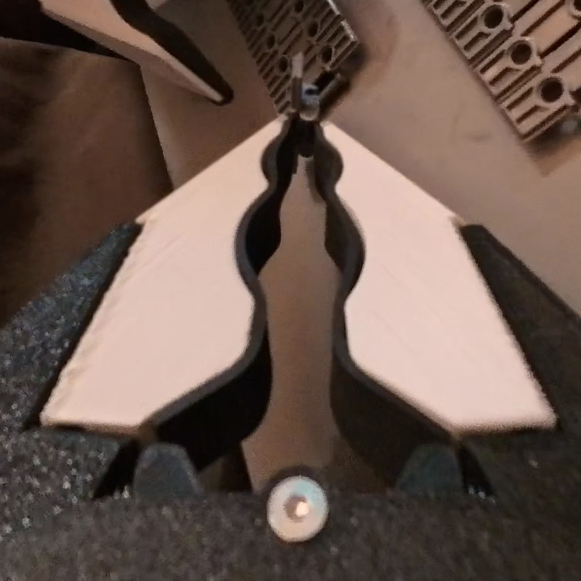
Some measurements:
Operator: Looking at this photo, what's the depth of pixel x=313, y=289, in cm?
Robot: 16.8cm.
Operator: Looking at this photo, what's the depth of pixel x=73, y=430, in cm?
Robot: 7.0cm.
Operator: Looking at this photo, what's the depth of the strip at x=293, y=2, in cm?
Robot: 16.0cm.
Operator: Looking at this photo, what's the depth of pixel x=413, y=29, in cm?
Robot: 13.5cm.
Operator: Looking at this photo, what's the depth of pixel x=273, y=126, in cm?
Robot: 12.0cm.
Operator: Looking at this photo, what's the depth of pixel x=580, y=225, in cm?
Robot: 11.0cm.
